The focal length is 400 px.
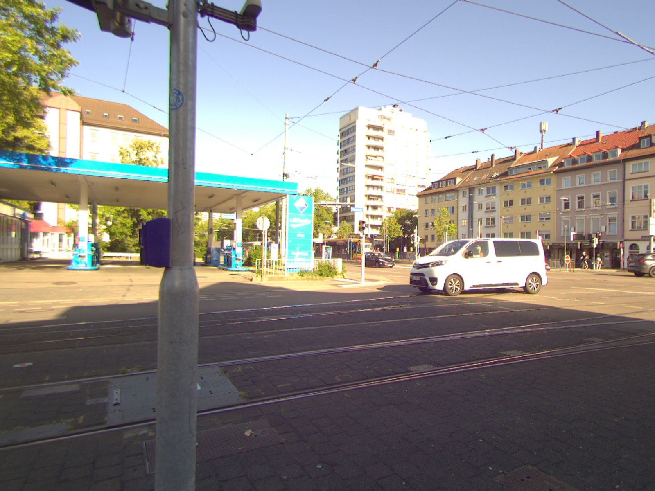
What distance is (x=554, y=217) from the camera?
200 ft

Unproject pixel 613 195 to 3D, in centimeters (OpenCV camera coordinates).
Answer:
(3958, -660, 5318)

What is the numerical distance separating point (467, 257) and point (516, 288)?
3.05 m

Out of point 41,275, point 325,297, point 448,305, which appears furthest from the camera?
point 41,275

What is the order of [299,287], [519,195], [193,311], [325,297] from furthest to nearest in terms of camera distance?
1. [519,195]
2. [299,287]
3. [325,297]
4. [193,311]

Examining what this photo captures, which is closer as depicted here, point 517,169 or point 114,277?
point 114,277

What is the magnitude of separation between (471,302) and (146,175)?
1734 centimetres

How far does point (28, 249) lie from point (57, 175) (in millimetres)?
23057

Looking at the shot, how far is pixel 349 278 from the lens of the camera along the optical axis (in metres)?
19.0

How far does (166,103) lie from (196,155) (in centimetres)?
24

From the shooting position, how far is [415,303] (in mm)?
10245

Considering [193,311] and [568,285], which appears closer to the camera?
[193,311]

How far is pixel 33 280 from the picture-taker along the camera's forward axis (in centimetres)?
1577

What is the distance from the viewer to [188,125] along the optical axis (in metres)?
1.69

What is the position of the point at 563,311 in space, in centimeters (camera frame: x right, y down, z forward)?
(543, 146, 893)

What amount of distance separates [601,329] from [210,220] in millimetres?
31482

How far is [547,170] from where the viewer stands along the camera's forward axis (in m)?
62.3

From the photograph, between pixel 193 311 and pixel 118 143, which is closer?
pixel 193 311

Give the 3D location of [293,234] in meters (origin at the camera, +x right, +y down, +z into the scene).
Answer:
(-1.64, -0.50, 19.93)

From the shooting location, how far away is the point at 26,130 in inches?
1821

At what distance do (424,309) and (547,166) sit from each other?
208 feet

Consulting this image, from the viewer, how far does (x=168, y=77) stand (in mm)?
1594

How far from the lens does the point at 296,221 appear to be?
20.0m
